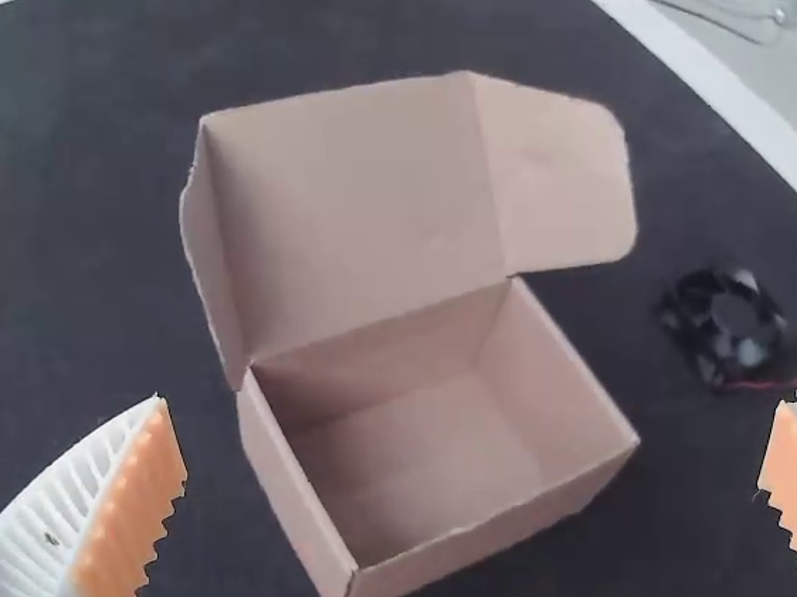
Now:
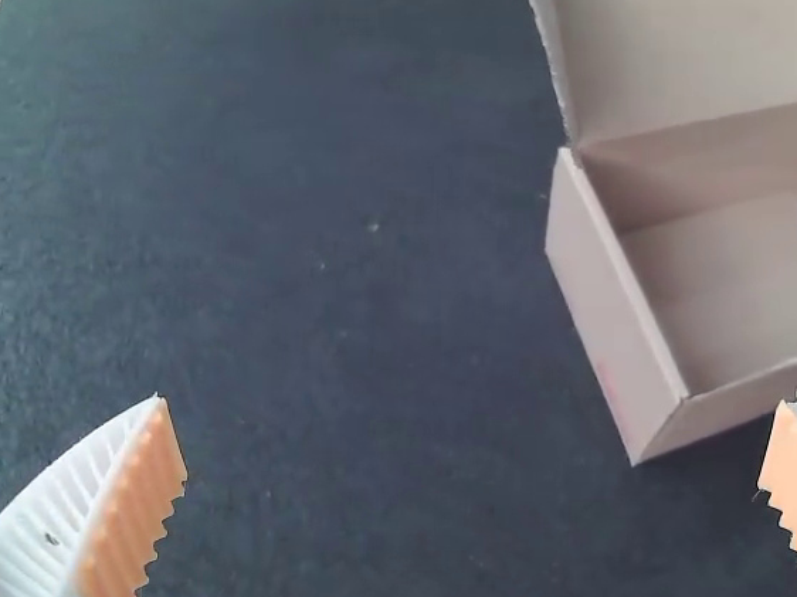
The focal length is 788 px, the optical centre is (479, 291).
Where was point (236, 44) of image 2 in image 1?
out of view
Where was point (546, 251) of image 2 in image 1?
[243, 446]
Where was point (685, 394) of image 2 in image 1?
[355, 568]
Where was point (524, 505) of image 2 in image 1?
out of view
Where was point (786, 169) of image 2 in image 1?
[458, 352]
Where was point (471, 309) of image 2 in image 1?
[184, 499]
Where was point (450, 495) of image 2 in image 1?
out of view
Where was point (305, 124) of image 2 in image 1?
[41, 331]
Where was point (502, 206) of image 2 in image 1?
[204, 406]
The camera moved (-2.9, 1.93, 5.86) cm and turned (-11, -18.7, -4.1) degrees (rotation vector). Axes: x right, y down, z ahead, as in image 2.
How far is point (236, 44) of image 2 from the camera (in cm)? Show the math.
In image 1: out of view, so can't triangulate
Depth ≈ 49.5 cm
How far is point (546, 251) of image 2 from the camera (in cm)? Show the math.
In image 1: (243, 446)
Lens distortion: too large to triangulate
Depth ≈ 41.5 cm
